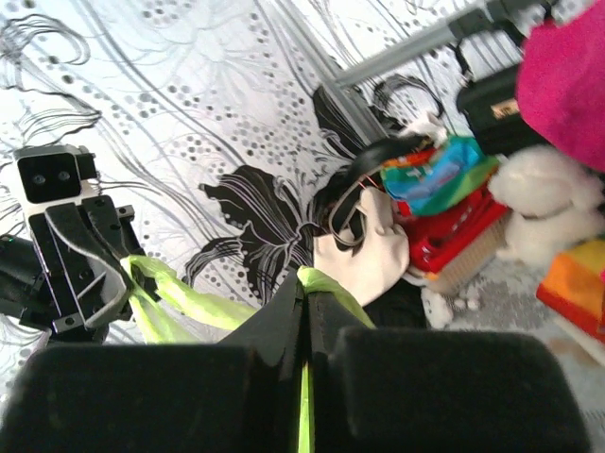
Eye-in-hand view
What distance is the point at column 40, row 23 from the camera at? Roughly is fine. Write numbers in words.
six hundred forty-six millimetres
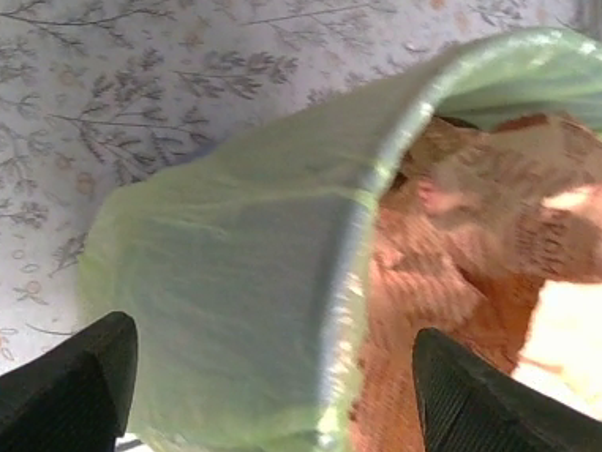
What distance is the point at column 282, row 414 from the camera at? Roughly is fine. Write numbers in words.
one hundred ninety-two millimetres
